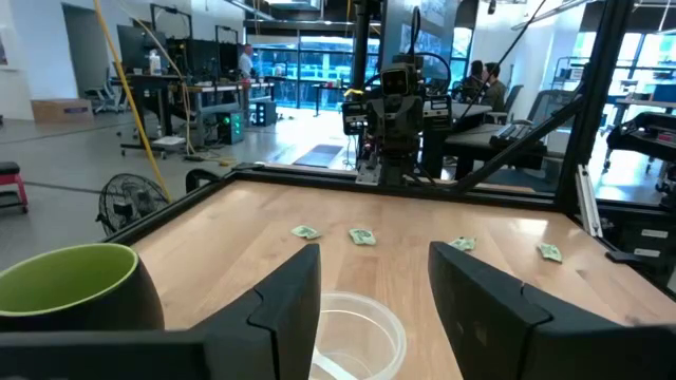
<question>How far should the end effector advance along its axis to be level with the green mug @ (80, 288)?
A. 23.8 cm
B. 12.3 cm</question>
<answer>B</answer>
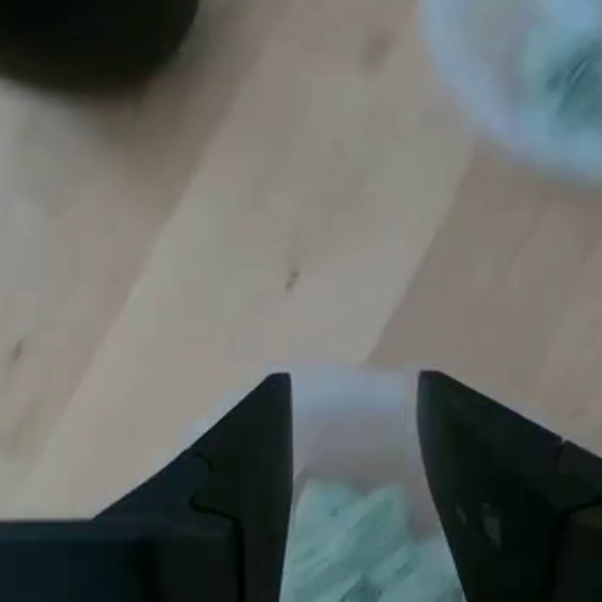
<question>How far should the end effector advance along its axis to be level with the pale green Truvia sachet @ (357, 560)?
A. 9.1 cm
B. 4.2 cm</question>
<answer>B</answer>
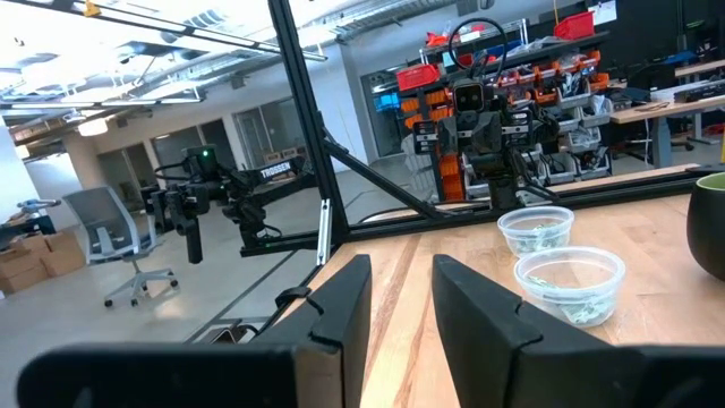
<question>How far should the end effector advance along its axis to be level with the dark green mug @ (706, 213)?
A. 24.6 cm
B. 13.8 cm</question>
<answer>A</answer>
